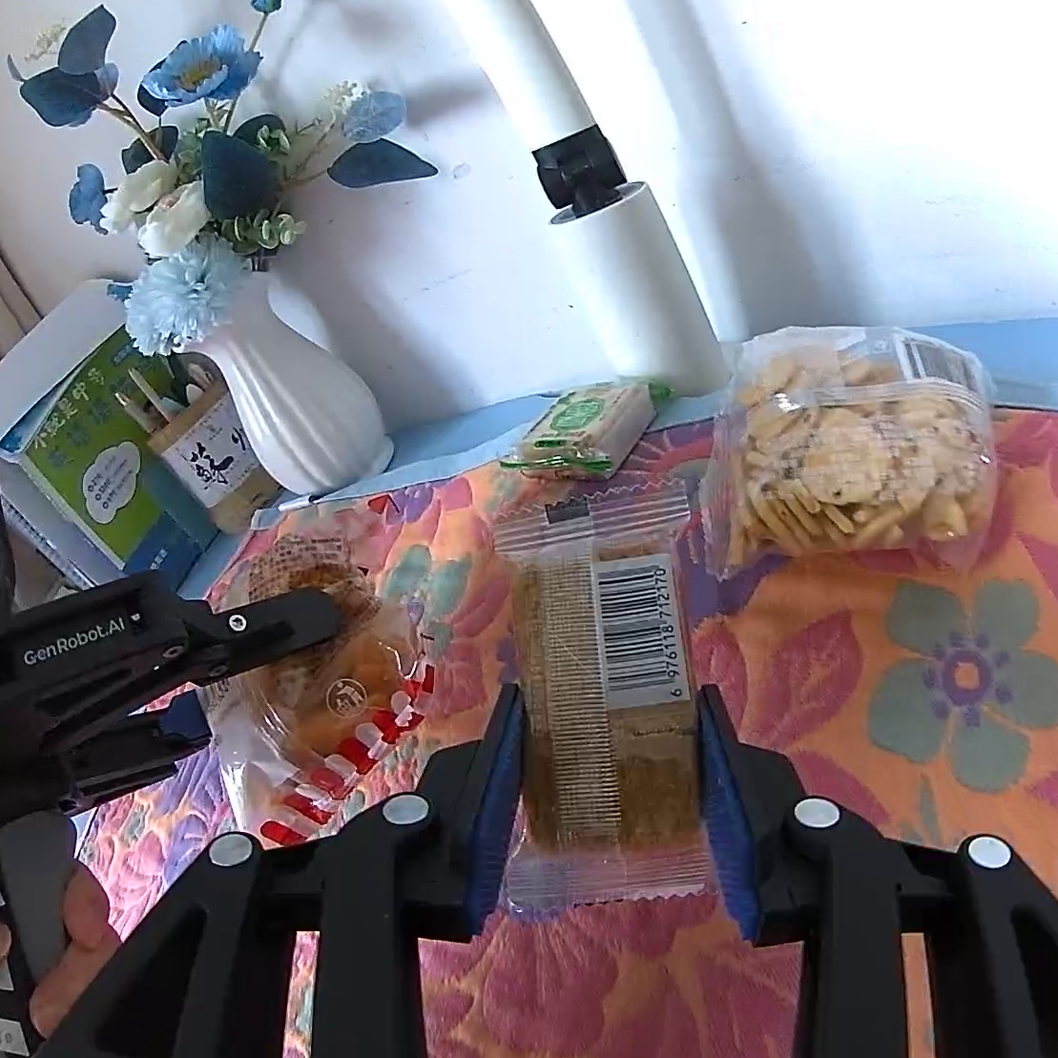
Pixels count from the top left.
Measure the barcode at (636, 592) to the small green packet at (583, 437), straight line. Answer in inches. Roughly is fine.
5 inches.

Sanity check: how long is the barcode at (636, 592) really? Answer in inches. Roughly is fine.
1 inch.

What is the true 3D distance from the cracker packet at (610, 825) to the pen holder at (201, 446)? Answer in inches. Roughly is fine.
19 inches.

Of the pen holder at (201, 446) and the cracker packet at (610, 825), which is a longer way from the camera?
The pen holder.

